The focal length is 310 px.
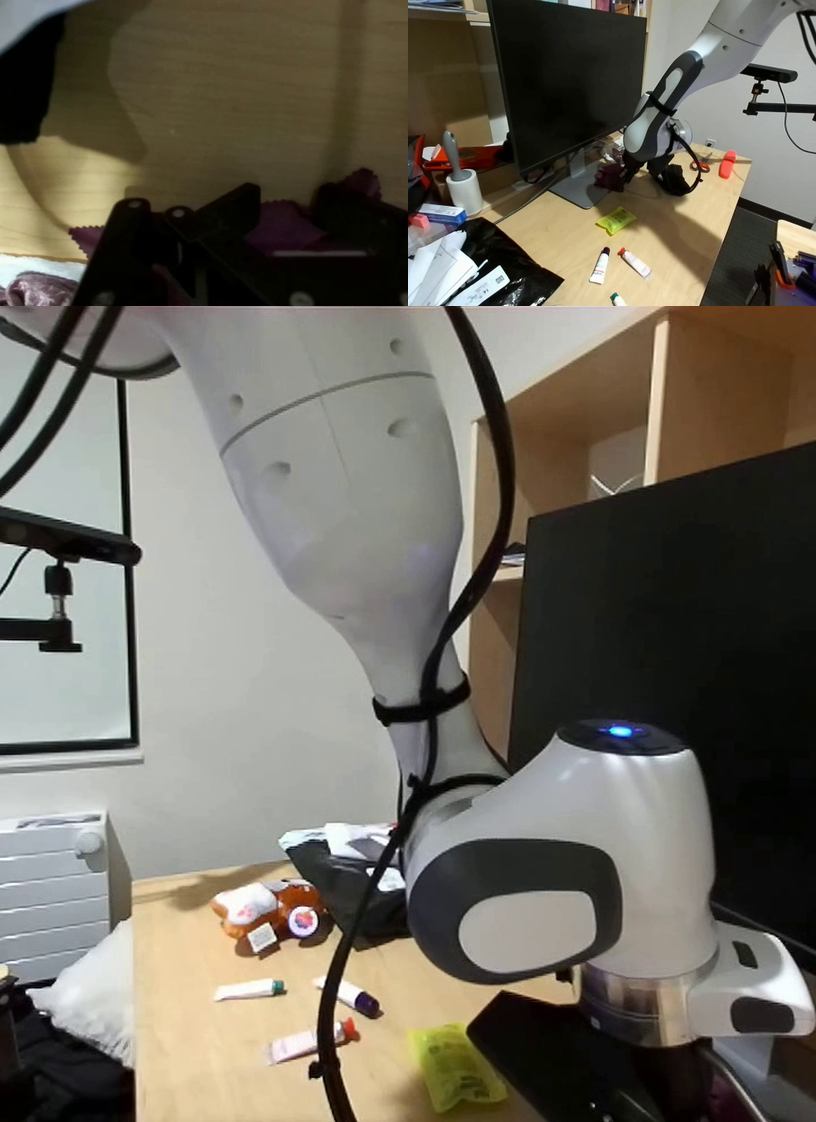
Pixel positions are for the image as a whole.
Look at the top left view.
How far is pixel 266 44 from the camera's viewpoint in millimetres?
112

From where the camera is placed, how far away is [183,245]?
0.11 meters

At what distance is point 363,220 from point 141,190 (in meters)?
0.10

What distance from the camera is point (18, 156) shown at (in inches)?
5.72

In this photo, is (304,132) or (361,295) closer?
(361,295)

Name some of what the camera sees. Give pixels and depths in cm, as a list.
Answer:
- maroon cloth [283,225]: 14.6 cm

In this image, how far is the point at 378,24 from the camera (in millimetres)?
105

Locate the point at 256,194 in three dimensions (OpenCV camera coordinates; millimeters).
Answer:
(25, 19, 143)

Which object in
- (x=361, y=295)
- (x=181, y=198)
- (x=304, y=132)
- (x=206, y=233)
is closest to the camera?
(x=361, y=295)

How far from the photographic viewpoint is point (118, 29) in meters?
0.11

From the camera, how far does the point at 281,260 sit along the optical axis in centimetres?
8.4

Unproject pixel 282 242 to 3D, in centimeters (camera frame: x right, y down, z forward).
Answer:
(3.7, 4.3, 14.6)

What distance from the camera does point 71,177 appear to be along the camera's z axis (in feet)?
0.49

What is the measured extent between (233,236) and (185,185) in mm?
59

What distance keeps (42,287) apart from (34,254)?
19 millimetres

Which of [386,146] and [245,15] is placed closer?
[245,15]

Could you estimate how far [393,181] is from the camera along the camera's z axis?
0.14 meters

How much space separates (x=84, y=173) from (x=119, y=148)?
23mm
